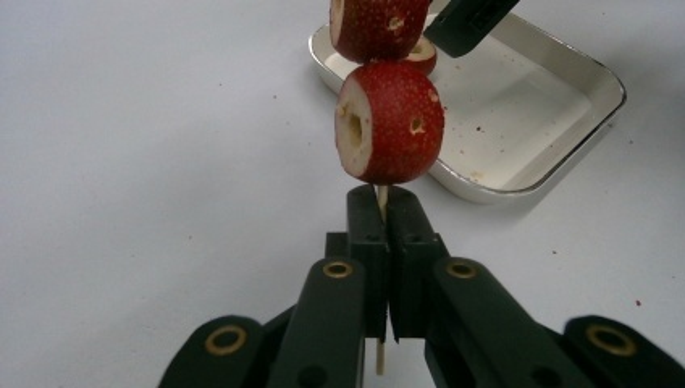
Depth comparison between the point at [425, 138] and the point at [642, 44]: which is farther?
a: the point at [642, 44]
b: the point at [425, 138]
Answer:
a
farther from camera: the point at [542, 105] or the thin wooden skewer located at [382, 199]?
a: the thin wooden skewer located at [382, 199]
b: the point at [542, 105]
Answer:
b
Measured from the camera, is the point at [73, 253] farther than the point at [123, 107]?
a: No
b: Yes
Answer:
a
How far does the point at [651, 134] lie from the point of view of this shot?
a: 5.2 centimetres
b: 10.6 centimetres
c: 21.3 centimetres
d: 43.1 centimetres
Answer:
c
